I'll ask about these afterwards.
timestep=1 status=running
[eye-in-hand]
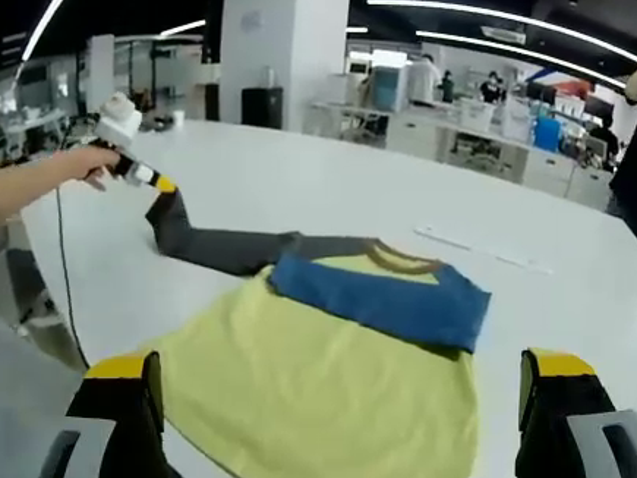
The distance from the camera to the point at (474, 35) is 4.85 meters.
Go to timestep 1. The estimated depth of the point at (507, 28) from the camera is 4.17 meters.
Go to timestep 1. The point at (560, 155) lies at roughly 1.74 meters from the camera.
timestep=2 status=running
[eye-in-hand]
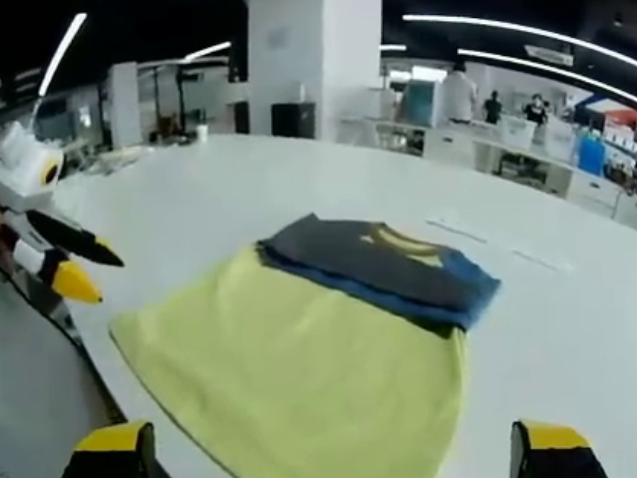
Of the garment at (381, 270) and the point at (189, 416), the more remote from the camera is the garment at (381, 270).
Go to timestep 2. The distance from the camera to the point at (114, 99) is 5.11 meters.
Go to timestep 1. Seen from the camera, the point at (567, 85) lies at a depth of 4.09 meters.
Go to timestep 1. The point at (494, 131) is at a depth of 2.12 meters.
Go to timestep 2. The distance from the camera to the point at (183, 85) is 5.96 meters.
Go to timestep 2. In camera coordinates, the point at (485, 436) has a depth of 0.20 meters.
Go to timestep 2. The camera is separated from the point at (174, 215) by 0.65 meters.
